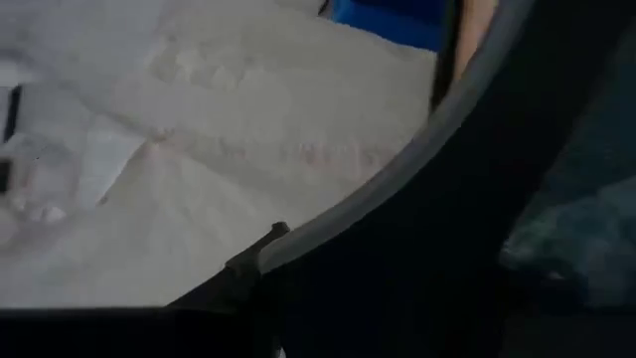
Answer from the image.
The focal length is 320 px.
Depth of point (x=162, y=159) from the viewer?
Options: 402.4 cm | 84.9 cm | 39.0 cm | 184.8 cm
39.0 cm
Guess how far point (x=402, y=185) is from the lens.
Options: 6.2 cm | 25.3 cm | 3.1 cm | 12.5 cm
6.2 cm
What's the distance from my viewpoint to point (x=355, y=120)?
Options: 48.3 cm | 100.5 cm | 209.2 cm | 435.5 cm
48.3 cm
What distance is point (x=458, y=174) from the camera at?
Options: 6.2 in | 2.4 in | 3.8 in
2.4 in
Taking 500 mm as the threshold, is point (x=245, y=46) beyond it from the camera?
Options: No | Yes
No
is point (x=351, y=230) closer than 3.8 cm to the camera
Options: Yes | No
No
